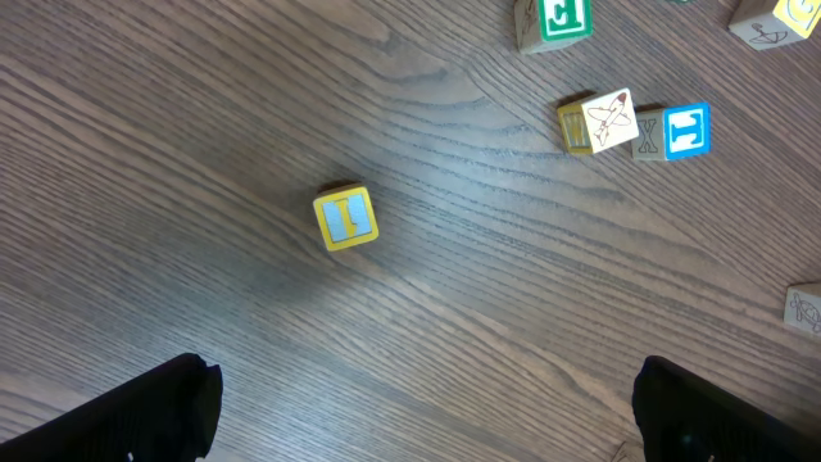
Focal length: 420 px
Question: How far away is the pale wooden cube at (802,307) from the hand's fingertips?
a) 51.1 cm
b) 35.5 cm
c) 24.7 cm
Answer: b

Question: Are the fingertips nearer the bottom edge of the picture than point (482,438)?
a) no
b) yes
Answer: a

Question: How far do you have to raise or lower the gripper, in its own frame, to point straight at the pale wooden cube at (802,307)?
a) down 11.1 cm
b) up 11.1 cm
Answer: a

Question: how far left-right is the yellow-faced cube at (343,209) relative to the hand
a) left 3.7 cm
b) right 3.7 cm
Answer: a

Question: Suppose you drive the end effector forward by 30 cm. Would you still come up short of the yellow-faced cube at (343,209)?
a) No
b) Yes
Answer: a

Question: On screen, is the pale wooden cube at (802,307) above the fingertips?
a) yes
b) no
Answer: a

